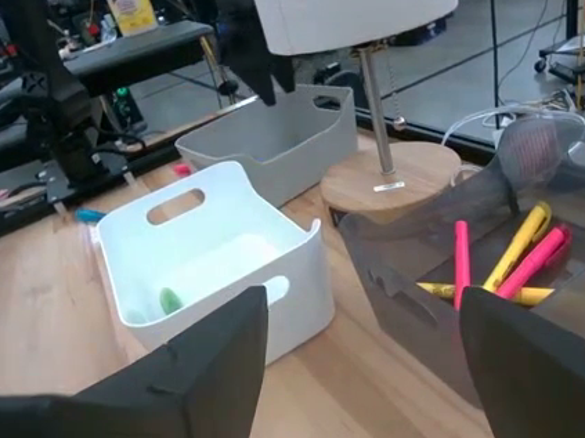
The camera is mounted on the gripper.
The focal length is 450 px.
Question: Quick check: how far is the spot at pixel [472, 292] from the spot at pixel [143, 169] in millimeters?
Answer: 717

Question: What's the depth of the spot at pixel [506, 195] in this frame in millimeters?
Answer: 367

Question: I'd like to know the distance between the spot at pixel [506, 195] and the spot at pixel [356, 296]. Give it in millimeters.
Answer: 156

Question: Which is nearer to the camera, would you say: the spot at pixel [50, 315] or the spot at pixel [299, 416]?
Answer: spot at pixel [299, 416]

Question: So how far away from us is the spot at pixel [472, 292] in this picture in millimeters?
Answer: 99

